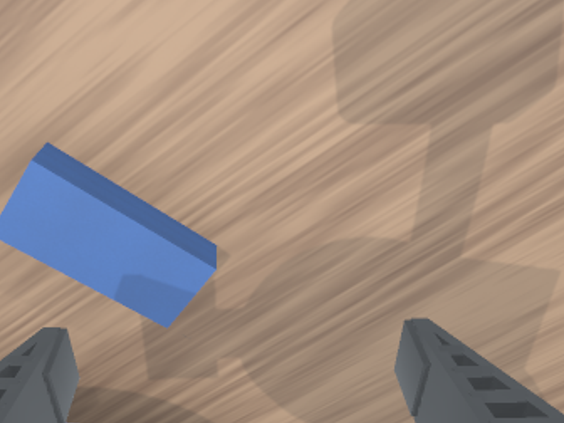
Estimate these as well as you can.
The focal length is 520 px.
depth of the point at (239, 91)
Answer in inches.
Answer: It's roughly 5.9 inches from the lens.
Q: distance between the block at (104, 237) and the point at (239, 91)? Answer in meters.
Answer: Roughly 0.058 meters in a straight line.
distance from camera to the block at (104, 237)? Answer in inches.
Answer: Its depth is about 5.9 inches.
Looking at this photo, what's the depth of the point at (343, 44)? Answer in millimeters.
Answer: 147 millimeters from the camera.
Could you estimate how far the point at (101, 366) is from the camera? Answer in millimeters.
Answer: About 190 millimeters.
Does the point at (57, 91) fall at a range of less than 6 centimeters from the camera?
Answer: no
